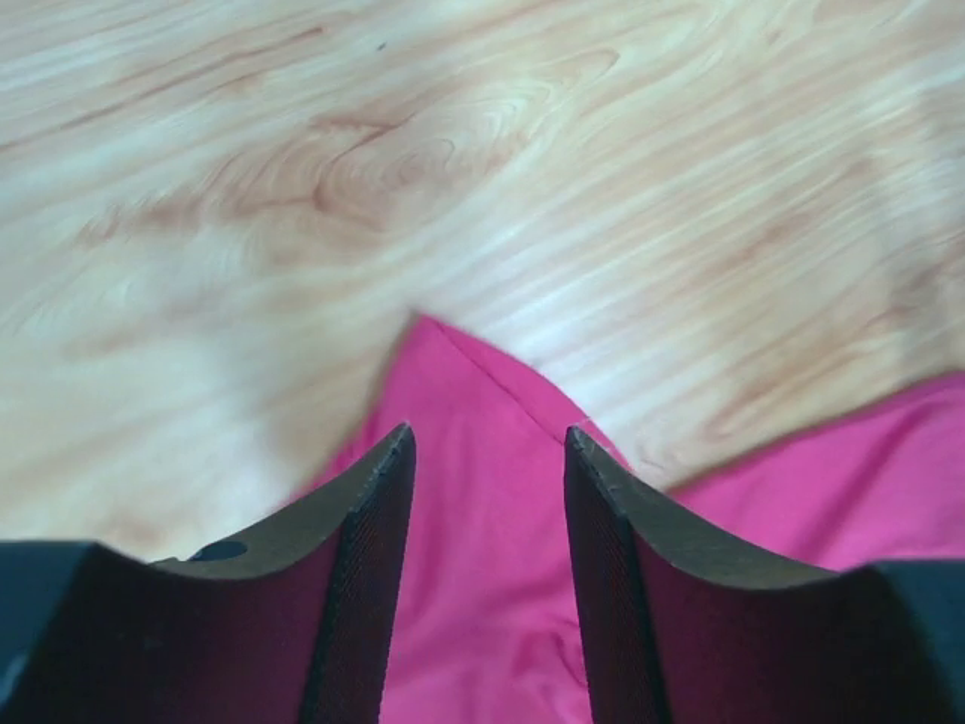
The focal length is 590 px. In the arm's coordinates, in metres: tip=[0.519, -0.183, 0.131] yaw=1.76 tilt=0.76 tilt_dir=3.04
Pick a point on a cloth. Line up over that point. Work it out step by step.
Cloth: at (860, 489)
Spot straight below the gripper: (420, 376)
Error right in the image ≈ 0.267 m
Error up in the image ≈ -0.081 m
Image right, in the arm's axes = (cos(yaw), sin(yaw)) = (cos(1.76), sin(1.76)) = (-0.188, 0.982)
Image up, in the arm's axes = (-sin(yaw), cos(yaw)) = (-0.982, -0.188)
Move = error right · image right + error up · image up = 0.267 · (-0.188, 0.982) + (-0.081) · (-0.982, -0.188) = (0.029, 0.277) m
Goal = tip + move = (0.519, -0.183) + (0.029, 0.277) = (0.548, 0.094) m
Distance to move = √(0.029² + 0.277²) = 0.279 m
Lined up before moving (within 0.02 m)? 0.279 ≥ 0.02, so no
